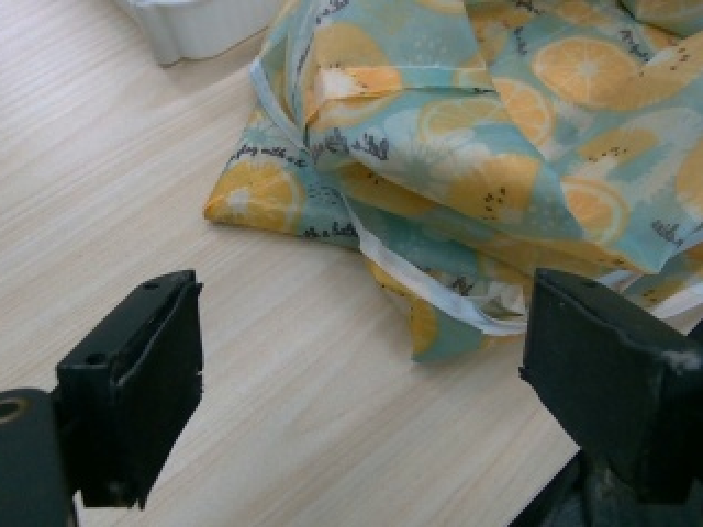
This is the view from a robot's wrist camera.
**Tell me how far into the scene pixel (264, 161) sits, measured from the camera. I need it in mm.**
208mm

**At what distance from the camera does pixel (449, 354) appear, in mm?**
169mm

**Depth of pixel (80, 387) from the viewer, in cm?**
6.4cm

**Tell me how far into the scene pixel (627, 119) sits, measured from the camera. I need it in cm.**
19.0cm

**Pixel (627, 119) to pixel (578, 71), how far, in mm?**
60mm

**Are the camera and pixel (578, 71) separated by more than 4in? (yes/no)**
yes

